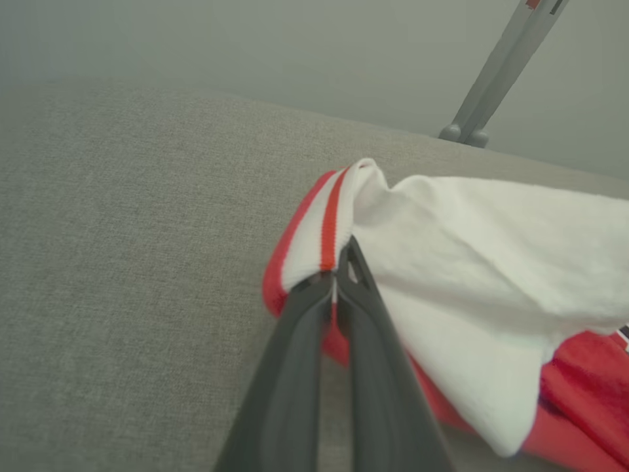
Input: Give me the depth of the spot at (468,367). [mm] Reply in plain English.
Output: Around 95mm.
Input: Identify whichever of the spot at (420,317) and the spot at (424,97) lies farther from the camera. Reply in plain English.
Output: Farther: the spot at (424,97)
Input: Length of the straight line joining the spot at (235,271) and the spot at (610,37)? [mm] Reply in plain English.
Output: Approximately 721mm.
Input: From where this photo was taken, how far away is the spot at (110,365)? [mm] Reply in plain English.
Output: 153mm from the camera.
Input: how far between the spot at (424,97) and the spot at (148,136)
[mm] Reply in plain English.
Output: Close to 513mm.
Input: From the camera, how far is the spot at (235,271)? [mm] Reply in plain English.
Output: Looks like 193mm.
